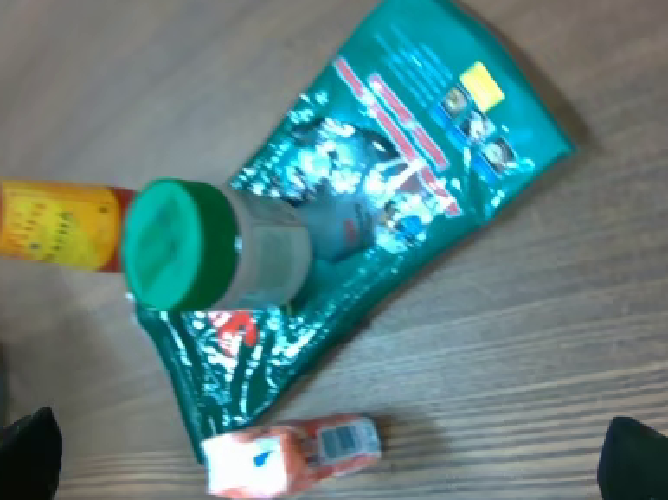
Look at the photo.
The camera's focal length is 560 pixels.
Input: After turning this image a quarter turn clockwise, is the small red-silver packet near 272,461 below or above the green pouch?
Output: Above.
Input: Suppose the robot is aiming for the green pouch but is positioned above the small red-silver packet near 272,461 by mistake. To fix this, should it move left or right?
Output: Right.
